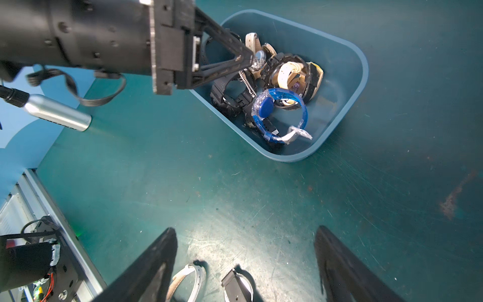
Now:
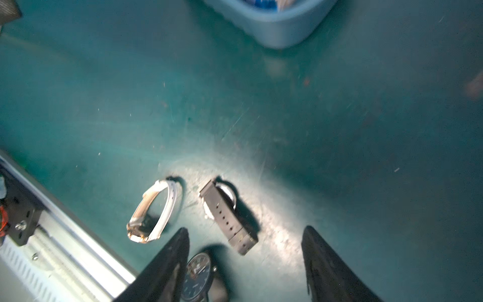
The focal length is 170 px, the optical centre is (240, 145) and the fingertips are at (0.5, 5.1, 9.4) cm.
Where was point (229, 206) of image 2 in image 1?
[247, 299]
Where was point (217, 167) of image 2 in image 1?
[237, 256]
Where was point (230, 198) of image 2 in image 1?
[248, 291]
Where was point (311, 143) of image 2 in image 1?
[317, 242]
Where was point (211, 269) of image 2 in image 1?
out of view
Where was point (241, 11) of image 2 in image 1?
[258, 149]
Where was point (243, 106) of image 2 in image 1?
[260, 203]
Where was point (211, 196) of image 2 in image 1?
[232, 287]
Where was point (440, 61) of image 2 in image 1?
[414, 183]
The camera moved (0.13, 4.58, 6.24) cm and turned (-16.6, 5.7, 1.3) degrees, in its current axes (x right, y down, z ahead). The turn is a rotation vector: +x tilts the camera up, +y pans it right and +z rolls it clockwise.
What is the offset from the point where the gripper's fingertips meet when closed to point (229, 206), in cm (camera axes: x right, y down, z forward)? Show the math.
Match in image 1: (247, 299)
Lens distortion: small, but non-square pixels can throw off triangulation
Depth: about 17.9 cm
Right of the camera: about -1.1 cm
Down from the camera: about 6.0 cm
From the fingertips = (right, down, depth) - fingertips = (-1.1, 6.0, 17.9) - (0.5, 5.1, 9.4) = (-1.6, 0.9, 8.5) cm
Would the fingertips close on that exact spot? no
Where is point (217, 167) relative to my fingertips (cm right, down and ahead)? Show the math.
Match in image 1: (237, 256)
Lens distortion: small, but non-square pixels can throw off triangulation
Depth: about 19.9 cm
Right of the camera: about -2.7 cm
Down from the camera: about 2.3 cm
From the fingertips = (right, down, depth) - fingertips = (-2.7, 2.3, 19.9) - (0.5, 5.1, 9.4) = (-3.2, -2.8, 10.5) cm
Would the fingertips close on that exact spot? no
